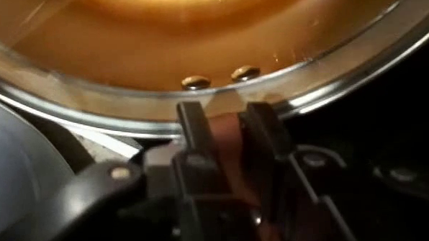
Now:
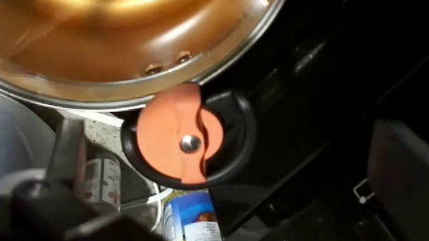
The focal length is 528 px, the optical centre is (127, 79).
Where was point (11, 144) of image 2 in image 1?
[11, 178]
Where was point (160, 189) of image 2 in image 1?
out of view
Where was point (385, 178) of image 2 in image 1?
on the gripper
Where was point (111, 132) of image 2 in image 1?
hidden
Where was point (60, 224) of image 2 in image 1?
on the gripper
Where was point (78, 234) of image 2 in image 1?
on the gripper
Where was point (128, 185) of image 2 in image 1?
out of view
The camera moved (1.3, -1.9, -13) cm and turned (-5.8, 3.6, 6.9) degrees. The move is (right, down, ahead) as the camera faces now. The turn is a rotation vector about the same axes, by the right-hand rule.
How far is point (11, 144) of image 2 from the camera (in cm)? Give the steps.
In image 1: (11, 178)
Lens distortion: small
Without the rotation = (11, 178) rotated by (5.8, -3.6, -6.9) degrees = (-13, 140)
Shift in x = -13 - 11 = -24 px
Pixels from centre = -13 - 127 = -140 px
Depth = (focal length · move right - pixels from centre · move ahead) / shift = (528 · 1.3 - (-140) · (-13)) / (-24) = (686.4 - 1820) / (-24) = -1133.6 / (-24) = 47.2 cm
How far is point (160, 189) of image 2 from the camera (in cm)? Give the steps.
In image 1: out of view, so can't triangulate
Depth by eye ≈ 61.3 cm
